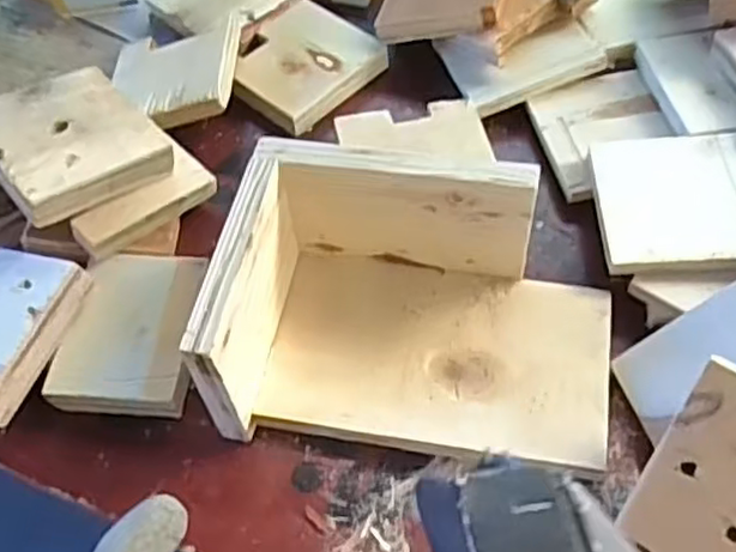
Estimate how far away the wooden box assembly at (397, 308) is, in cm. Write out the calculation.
Edges: (188, 319), (612, 317)
Physical size ≈ 20.9 cm
Size in the image = √((612 − 188)² + (319 − 317)²) = 424 px
Focal length ≈ 790 px
Depth = focal length × physical size ÷ size in the image = 790 × 20.9 ÷ 424 = 38.9 cm
